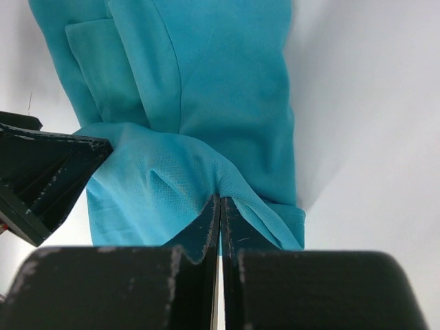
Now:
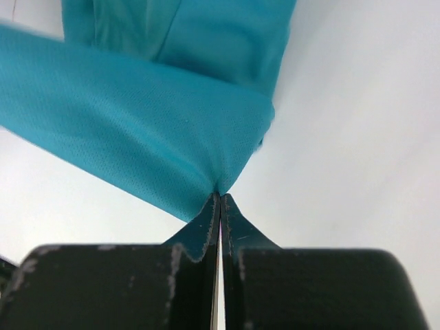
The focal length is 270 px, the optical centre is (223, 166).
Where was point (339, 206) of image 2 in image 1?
hidden
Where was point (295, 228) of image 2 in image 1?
hidden
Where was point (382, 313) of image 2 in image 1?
on the gripper
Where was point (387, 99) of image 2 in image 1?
[384, 194]
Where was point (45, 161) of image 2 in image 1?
[58, 236]
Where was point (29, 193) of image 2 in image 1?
hidden
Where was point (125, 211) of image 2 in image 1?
hidden
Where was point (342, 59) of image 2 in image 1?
[331, 154]
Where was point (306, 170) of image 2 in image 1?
hidden
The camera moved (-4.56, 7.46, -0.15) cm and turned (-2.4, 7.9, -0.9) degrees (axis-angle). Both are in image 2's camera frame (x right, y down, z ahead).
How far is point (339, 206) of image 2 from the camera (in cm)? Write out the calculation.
In image 1: hidden, so can't triangulate
Depth ≈ 27.8 cm
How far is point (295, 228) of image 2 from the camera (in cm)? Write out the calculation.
In image 1: hidden, so can't triangulate
Depth ≈ 29.3 cm
